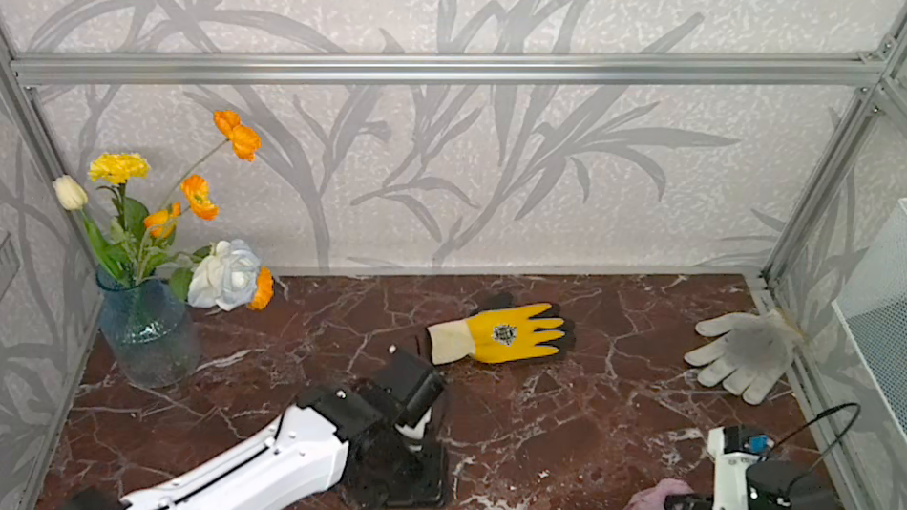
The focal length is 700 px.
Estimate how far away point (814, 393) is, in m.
1.12
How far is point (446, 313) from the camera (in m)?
1.18
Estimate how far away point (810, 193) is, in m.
1.13
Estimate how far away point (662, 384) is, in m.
1.08
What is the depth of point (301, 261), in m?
1.25
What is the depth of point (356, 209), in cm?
117.8
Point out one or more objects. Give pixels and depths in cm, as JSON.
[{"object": "blue glass vase", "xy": [156, 349], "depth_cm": 102.4}, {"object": "artificial flower bouquet", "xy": [222, 274], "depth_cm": 83.2}, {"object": "white knit glove", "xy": [750, 350], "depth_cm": 112.0}]
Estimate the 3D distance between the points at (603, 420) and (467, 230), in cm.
40.2
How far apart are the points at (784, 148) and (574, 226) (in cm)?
33.9
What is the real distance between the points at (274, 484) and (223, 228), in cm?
76.6
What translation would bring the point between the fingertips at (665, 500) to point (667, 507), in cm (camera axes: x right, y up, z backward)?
-0.3, -0.4, 1.4
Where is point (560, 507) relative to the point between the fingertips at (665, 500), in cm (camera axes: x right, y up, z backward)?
-8.7, -4.6, -15.3
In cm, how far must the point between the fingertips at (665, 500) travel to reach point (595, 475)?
18.9
